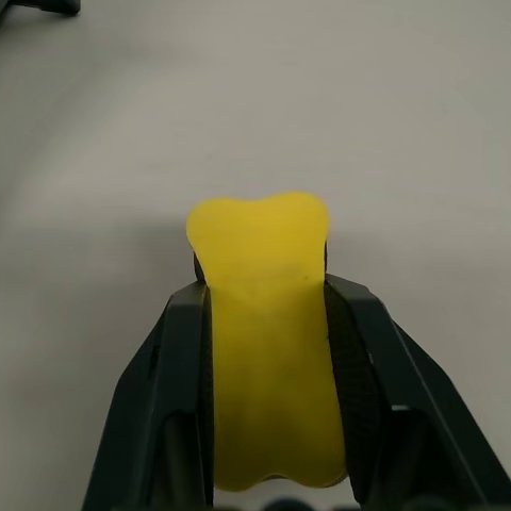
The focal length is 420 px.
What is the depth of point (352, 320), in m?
0.075
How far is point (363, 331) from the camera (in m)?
0.071
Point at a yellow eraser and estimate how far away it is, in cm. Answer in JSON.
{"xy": [265, 318], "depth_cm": 9.0}
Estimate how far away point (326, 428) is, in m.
0.080
